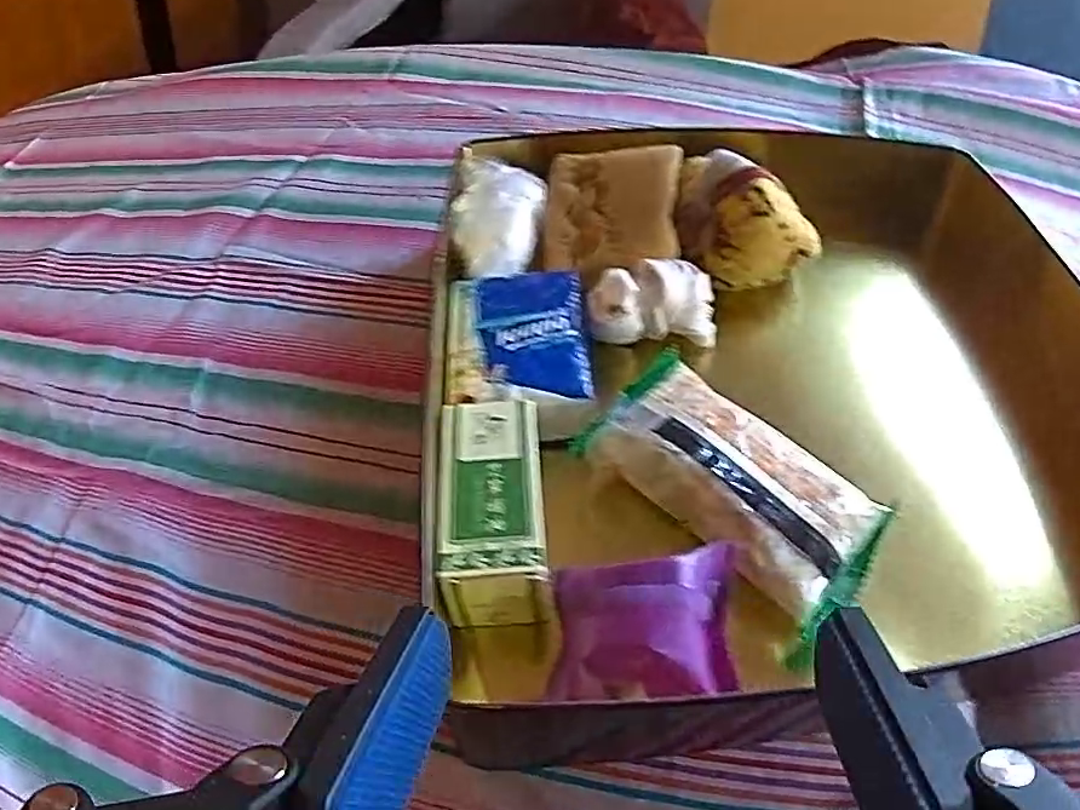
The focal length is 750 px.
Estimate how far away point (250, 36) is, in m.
1.15
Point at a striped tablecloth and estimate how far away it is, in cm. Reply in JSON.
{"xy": [103, 303], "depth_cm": 33.1}
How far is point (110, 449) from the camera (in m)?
0.27
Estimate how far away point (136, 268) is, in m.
0.35
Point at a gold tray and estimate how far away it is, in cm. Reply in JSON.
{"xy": [1072, 351], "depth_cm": 30.0}
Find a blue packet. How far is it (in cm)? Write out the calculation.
Pixel: (539, 333)
Endpoints: (477, 336), (591, 336)
Size in the image = 591 - 477 = 114 px
Real size: about 4.4 cm
Depth = focal length * real size / size in the image = 750 * 4.4 / 114 = 28.9 cm
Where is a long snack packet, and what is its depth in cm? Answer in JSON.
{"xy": [745, 484], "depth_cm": 24.0}
